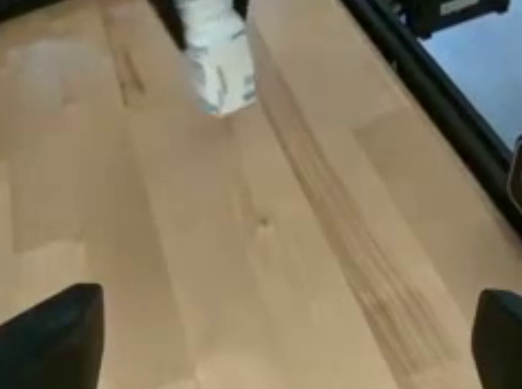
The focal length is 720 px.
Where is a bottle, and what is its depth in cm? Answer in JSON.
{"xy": [216, 38], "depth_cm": 43.6}
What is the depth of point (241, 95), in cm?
46.3
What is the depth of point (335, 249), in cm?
41.2
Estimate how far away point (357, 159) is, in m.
0.456
